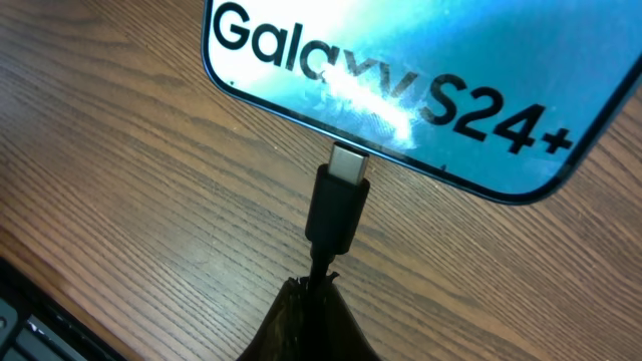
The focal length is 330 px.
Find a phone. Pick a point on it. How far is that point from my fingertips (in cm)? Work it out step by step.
Where the fingertips would meet: pixel (317, 298), depth ≈ 9.5 cm
Phone: pixel (473, 88), depth ≈ 5.4 cm
Ahead = object depth − fingertip depth = 5.4 − 9.5 = -4.1 cm
Right of the fingertips ≈ 2.6 cm
Down from the fingertips ≈ -5.0 cm
Distance = √(ahead² + right² + down²) = √((-4.1)² + 2.6² + (-5.0)²) = 7.0 cm
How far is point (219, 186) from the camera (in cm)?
23.4
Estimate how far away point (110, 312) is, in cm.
25.3
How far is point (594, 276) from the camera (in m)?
0.208
